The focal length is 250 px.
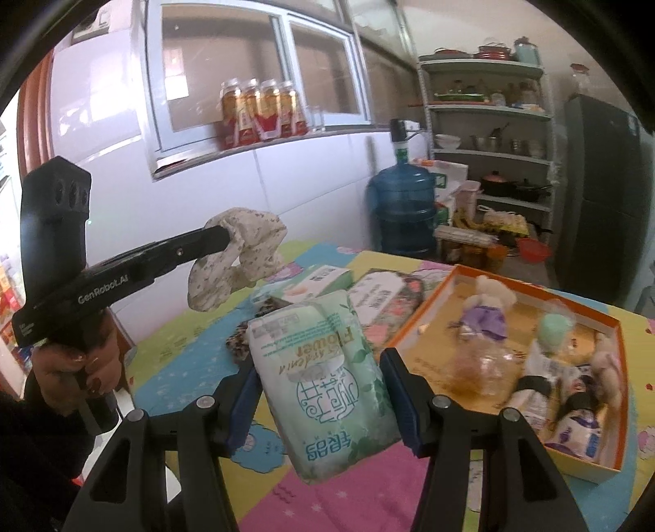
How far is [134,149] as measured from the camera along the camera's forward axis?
31.8 cm

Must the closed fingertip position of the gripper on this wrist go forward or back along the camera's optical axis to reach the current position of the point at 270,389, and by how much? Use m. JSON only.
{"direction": "back", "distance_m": 0.036}

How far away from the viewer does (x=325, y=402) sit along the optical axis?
89mm

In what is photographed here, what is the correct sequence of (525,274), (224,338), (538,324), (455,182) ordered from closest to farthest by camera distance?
(538,324) → (224,338) → (525,274) → (455,182)

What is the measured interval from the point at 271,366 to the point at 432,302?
262 millimetres

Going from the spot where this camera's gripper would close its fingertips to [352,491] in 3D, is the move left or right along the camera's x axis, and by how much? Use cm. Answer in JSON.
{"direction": "right", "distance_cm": 2.2}

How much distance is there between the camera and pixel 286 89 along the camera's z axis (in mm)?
551

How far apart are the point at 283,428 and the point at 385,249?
109.3cm

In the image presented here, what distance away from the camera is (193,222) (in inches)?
18.31

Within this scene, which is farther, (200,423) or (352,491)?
(352,491)

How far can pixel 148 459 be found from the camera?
0.156 ft

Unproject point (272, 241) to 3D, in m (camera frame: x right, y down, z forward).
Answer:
(-0.041, -0.036, 0.197)

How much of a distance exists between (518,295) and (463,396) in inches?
7.52

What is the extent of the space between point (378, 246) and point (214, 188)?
2.748 ft

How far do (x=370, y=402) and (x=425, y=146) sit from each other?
1.99 m

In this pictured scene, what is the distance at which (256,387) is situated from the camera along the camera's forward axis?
9.6 centimetres

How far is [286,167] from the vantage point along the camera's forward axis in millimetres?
632

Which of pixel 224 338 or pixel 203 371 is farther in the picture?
pixel 224 338

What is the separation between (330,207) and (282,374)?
782 mm

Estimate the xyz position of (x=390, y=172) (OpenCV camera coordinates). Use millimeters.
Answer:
(271, -465, 931)

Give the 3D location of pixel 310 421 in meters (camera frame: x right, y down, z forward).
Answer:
(-0.005, 0.051, 0.085)

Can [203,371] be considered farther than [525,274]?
No

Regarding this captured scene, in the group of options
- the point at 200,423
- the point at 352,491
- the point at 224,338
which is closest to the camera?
the point at 200,423

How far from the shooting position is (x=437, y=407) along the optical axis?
7.2 cm

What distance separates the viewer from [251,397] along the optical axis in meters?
0.09

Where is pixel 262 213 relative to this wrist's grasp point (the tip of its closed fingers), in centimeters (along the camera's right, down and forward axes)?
(-4.9, -9.2, 5.5)

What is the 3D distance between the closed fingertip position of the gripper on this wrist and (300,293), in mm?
175
